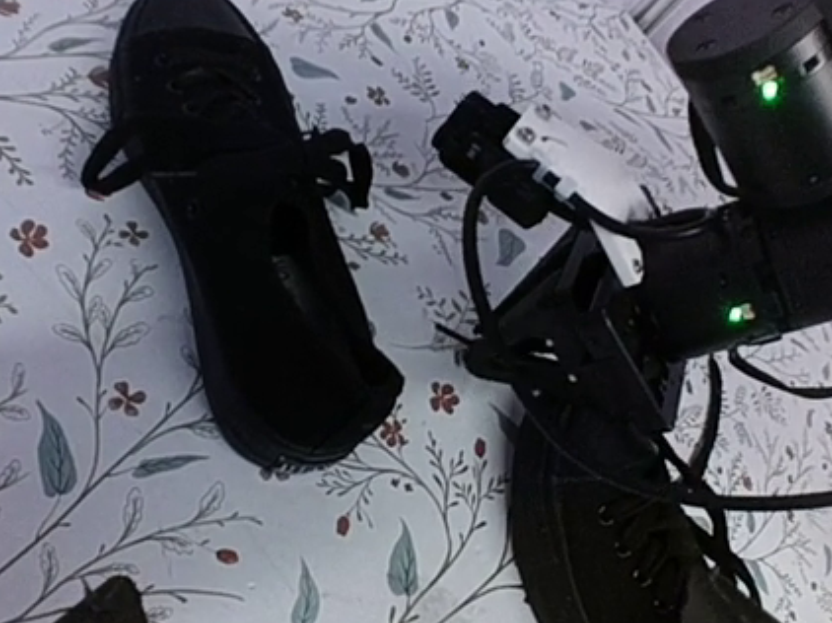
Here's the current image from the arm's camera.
- If I poke the black shoe at <606, 556> on its left side, will it slide toward the centre of the photo?
- No
- With x increasing rightward, is the step dx from the image centre to the black shoe at <606, 556> positive?
- Yes
